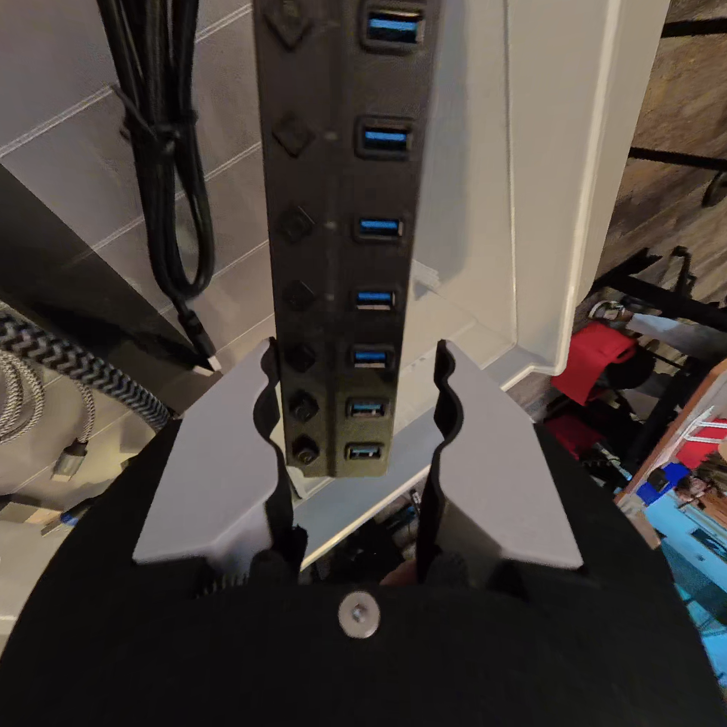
How far is the point at (78, 534) from where the picture was taken, in cm? Digits only.
Answer:
6.1
Give me the depth of the black USB hub at (338, 214). (in cm) Digits only.
Answer:
10.1
If you measured straight from the black USB hub at (338, 214) to the point at (78, 534) with a ruler, what would you get, in cm? Digits only.
Answer:
9.6
Now find how far the point at (314, 451) is from the point at (714, 116). (in cm) Digits only.
Answer:
248.4
What's the depth to the point at (314, 451), in cm? Digits only.
Answer:
14.2
Need the closer of the point at (459, 126) and the point at (25, 331) to the camera.
Answer:
point at (25, 331)
Is the point at (458, 227) nearer than 10 cm to the camera or not? Yes or no?
Answer:
No.
The point at (714, 116) and the point at (315, 7): which is further from the camera?
Answer:
point at (714, 116)
